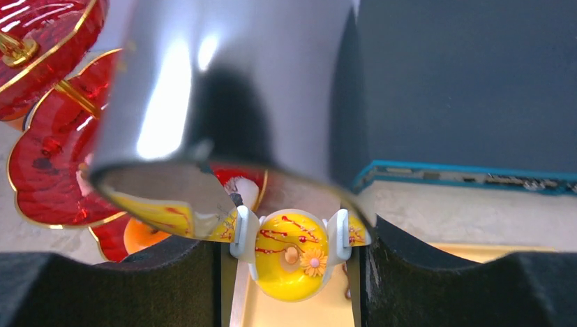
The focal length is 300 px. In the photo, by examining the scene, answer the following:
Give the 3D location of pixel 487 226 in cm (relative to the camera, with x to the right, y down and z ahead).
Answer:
(19.6, 6.1, 29.0)

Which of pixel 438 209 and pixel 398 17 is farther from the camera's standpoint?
pixel 398 17

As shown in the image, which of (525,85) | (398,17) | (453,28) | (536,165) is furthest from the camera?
(398,17)

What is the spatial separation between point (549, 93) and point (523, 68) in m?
0.038

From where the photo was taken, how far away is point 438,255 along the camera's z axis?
77 millimetres

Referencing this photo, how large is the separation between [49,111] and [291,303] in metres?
0.307

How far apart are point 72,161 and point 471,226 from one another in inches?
15.67

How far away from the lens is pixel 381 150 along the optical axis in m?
0.309

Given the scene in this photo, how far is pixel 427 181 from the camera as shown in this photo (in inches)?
12.46

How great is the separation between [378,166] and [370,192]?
0.040 meters

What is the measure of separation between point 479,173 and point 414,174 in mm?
58

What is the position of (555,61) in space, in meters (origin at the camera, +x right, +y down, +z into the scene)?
(0.281, -0.107, 0.311)

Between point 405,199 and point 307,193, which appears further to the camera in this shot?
point 307,193

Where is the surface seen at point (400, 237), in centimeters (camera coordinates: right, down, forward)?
(3.4, 2.2, 9.0)

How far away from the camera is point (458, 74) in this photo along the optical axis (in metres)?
0.331

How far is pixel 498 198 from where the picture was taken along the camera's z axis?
301mm

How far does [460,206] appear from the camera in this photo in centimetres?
30.5

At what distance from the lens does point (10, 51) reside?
19.3 centimetres

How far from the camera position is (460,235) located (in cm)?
29.2

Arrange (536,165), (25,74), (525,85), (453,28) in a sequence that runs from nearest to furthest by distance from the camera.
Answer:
(25,74), (536,165), (525,85), (453,28)

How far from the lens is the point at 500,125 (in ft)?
0.958

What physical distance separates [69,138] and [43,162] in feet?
0.109
